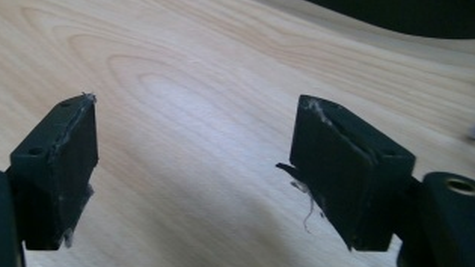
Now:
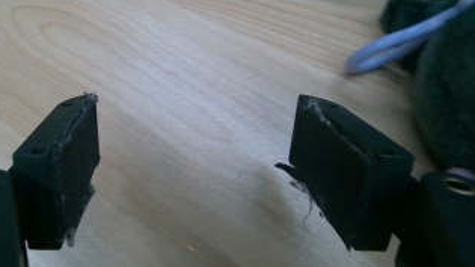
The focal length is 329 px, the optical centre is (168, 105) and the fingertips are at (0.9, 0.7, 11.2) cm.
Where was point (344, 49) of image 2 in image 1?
[461, 112]
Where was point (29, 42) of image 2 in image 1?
[128, 92]
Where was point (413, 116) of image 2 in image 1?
out of view
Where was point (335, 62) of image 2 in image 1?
[453, 126]
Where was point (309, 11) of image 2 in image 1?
[414, 70]
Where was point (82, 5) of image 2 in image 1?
[177, 56]
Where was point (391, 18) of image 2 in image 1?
out of view
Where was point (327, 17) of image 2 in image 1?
[435, 77]
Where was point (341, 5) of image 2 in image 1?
[448, 65]
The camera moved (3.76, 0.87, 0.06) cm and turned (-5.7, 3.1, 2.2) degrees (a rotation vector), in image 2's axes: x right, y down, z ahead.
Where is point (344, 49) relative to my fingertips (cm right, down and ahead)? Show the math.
Match in image 1: (461, 112)
Lens distortion: small
Corrected for the turn = (461, 112) rotated by (5.7, -3.1, -2.2) degrees = (431, 69)
Shift in x = 431 - 344 = 87 px
Pixels from centre = 431 - 168 = 263 px
Depth = (focal length × move right - pixels from centre × move ahead) / shift = (329 × 3.76 - 263 × 0.06) / 87 = (1237.04 - 15.78) / 87 = 1221.26 / 87 = 14.0 cm
Right of the camera = (x - centre x) × depth / focal length = (344 - 168) × 14.0 / 329 = 7.5 cm
Down from the camera = (y - centre y) × depth / focal length = (49 - 105) × 14.0 / 329 = -2.4 cm
Offset = (right, down, depth) - fingertips = (7.5, -2.4, 14.0) - (0.9, 0.7, 11.2) = (6.6, -3.1, 2.8) cm
Between the fingers? no
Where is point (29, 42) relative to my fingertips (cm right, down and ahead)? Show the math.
Match in image 1: (128, 92)
Lens distortion: small
Corrected for the turn = (128, 92) rotated by (5.7, -3.1, -2.2) degrees = (108, 61)
Shift in x = 108 - 29 = 79 px
Pixels from centre = 108 - 168 = -60 px
Depth = (focal length × move right - pixels from centre × move ahead) / shift = (329 × 3.76 - (-60) × 0.06) / 79 = (1237.04 - (-3.6)) / 79 = 1240.64 / 79 = 15.7 cm
Right of the camera = (x - centre x) × depth / focal length = (29 - 168) × 15.7 / 329 = -6.6 cm
Down from the camera = (y - centre y) × depth / focal length = (42 - 105) × 15.7 / 329 = -3.0 cm
Offset = (right, down, depth) - fingertips = (-6.6, -3.0, 15.7) - (0.9, 0.7, 11.2) = (-7.5, -3.7, 4.5) cm
Between the fingers? no
